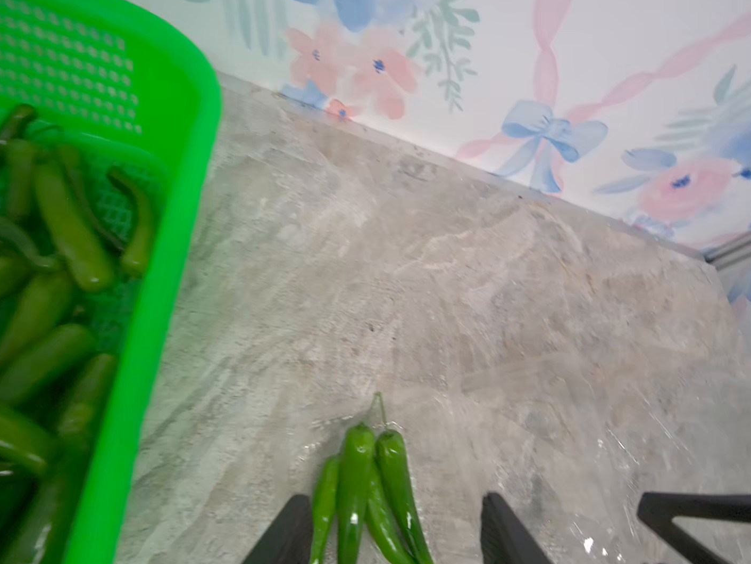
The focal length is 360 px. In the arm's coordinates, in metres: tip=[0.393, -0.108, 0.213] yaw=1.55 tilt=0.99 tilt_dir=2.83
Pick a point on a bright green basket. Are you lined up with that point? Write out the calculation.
Bright green basket: pixel (49, 43)
Going straight down, the gripper lands at: (288, 498)
Error right in the picture ≈ -0.200 m
Error up in the picture ≈ 0.258 m
Picture right, in the arm's axes = (cos(yaw), sin(yaw)) = (cos(1.55), sin(1.55)) = (0.021, 1.000)
Picture up, in the arm's axes = (-sin(yaw), cos(yaw)) = (-1.000, 0.021)
Move = error right × picture right + error up × picture up = -0.200 × (0.021, 1.000) + 0.258 × (-1.000, 0.021) = (-0.262, -0.195) m
Target = tip + move = (0.393, -0.108) + (-0.262, -0.195) = (0.131, -0.303) m
Length of the move = √((-0.262)² + (-0.195)²) = 0.327 m
Lined up (within 0.02 m)? 0.327 ≥ 0.02, so no
